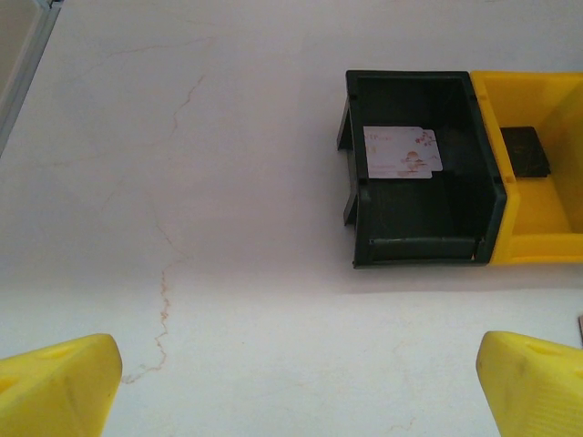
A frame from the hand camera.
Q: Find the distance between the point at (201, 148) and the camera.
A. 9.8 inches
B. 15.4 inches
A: B. 15.4 inches
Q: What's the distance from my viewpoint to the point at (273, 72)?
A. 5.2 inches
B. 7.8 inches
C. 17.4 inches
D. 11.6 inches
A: C. 17.4 inches
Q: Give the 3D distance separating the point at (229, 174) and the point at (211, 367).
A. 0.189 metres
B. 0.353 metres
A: A. 0.189 metres
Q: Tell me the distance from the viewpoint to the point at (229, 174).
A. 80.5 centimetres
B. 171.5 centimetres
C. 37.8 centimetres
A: C. 37.8 centimetres
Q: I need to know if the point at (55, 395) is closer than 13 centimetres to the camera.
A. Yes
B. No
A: A. Yes
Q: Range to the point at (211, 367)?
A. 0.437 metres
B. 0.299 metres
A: B. 0.299 metres
